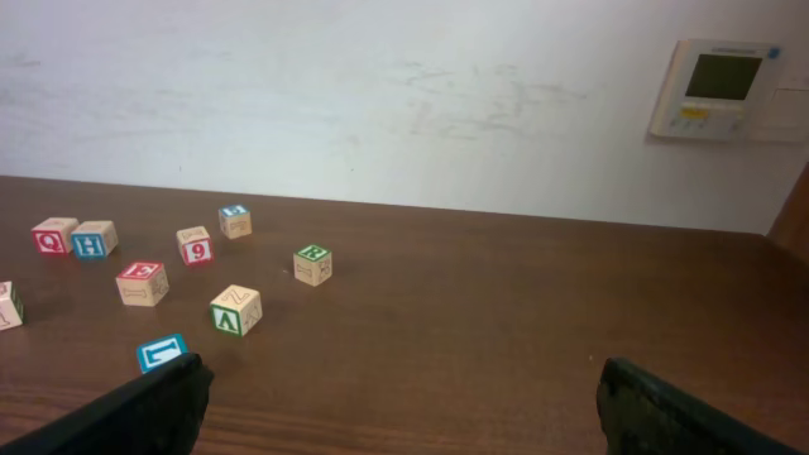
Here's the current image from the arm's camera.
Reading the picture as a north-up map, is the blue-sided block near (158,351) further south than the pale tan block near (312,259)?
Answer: yes
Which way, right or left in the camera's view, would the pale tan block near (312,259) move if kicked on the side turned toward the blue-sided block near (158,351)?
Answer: right
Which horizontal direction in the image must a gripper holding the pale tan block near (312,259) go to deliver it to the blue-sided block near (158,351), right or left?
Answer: left
